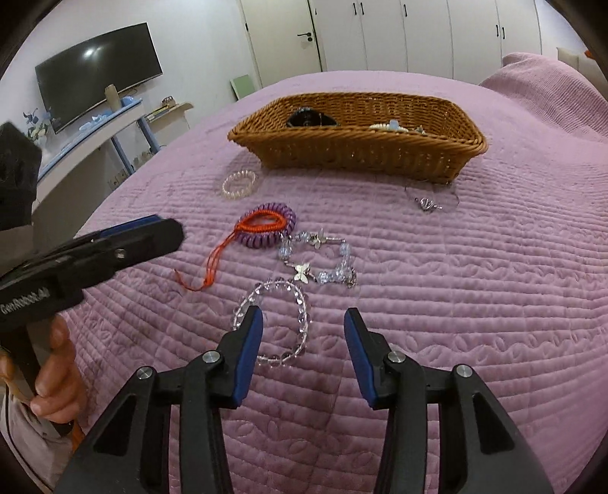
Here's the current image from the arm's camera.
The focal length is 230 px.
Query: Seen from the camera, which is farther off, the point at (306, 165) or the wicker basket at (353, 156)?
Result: point at (306, 165)
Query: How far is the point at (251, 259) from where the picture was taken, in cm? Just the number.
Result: 18.6
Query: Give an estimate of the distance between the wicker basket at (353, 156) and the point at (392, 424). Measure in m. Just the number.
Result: 0.237
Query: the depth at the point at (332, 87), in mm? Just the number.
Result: 635
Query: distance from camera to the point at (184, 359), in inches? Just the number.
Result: 5.3
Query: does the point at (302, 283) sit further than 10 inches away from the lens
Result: No
